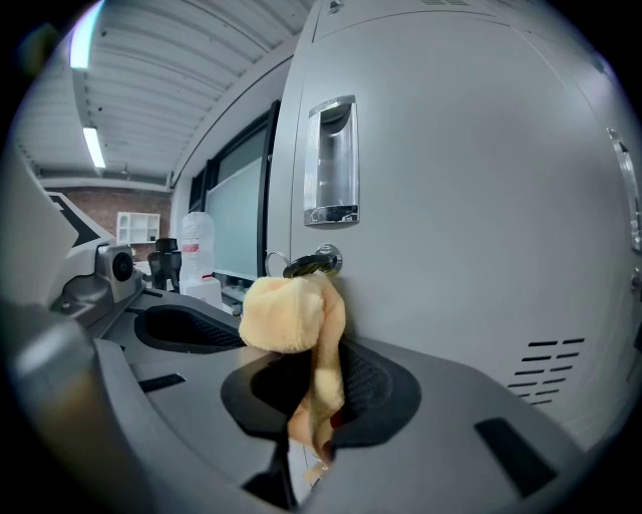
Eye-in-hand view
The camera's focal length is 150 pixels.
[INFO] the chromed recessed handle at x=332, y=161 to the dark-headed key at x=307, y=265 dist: 78 mm
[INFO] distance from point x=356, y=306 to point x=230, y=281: 2436 mm
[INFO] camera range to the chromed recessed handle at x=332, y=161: 99 mm
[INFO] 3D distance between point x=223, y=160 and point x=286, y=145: 2911 mm
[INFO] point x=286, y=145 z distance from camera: 122 mm
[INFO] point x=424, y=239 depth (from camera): 74 mm
